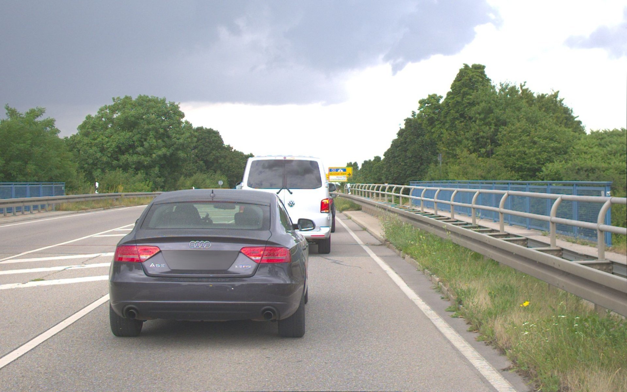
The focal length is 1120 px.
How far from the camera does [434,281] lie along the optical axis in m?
16.6

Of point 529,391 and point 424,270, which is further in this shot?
point 424,270

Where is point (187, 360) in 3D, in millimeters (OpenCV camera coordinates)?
(-1036, 1404, 9398)

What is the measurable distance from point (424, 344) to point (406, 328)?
1035 millimetres

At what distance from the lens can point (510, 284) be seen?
1232 centimetres

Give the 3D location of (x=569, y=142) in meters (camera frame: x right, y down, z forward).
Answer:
(12.86, -2.44, 55.89)

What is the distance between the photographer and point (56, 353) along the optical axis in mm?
9648

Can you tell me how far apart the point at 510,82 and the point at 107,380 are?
165ft

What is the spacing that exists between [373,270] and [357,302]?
4.70 m

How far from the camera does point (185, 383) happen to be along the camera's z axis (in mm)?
8362

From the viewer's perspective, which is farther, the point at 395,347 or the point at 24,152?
the point at 24,152

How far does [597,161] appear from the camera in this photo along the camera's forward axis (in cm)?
5246

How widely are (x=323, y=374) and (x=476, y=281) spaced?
5.44 meters

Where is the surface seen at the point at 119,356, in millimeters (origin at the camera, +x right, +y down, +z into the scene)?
(-1656, 1412, 9673)

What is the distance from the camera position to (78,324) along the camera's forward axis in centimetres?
1152

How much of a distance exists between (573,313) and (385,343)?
173 centimetres

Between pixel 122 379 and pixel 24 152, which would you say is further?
pixel 24 152

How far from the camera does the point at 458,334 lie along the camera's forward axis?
11.0 metres

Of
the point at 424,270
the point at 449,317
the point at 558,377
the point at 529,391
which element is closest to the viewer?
the point at 558,377

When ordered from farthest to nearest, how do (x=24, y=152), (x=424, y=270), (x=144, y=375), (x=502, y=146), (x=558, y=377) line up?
(x=502, y=146) > (x=24, y=152) > (x=424, y=270) > (x=144, y=375) > (x=558, y=377)

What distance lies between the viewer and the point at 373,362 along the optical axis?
367 inches

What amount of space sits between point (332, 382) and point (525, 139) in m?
46.9

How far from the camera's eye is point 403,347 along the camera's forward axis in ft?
33.4
